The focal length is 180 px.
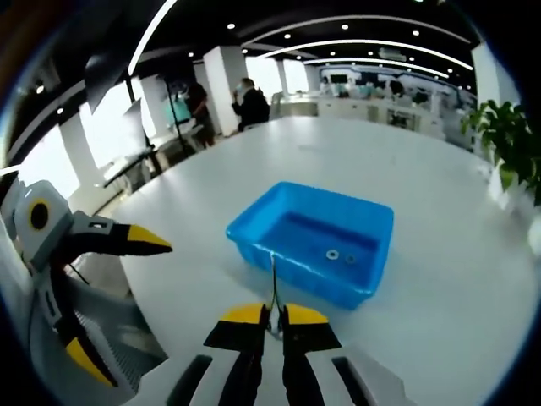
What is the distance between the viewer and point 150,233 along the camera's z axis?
0.147m

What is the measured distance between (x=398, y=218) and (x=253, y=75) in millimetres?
4601

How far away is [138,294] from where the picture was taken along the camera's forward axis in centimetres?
20.2

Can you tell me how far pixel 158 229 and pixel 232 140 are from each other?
1.926ft

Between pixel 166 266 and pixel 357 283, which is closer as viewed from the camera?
pixel 357 283

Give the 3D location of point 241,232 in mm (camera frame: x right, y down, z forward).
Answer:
(-38, 18, 218)

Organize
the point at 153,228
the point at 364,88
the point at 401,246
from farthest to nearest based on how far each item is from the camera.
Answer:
the point at 364,88 > the point at 153,228 > the point at 401,246

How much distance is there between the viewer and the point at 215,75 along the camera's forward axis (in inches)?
103.42

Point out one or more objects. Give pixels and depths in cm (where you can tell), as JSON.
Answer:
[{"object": "blue container", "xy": [300, 272], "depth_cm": 16.3}, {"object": "tweezers", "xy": [272, 283]}]

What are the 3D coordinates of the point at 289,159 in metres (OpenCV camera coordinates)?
(0.046, -0.157, 0.470)

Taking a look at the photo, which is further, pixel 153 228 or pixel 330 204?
pixel 153 228

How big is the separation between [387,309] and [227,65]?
395.7 centimetres

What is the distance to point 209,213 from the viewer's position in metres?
0.333

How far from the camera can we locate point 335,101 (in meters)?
2.011

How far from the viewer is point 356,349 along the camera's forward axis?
0.122 m

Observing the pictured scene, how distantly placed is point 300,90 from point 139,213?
17.430ft

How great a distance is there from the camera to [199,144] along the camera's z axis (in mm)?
2079

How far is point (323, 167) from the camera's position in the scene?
0.404 meters
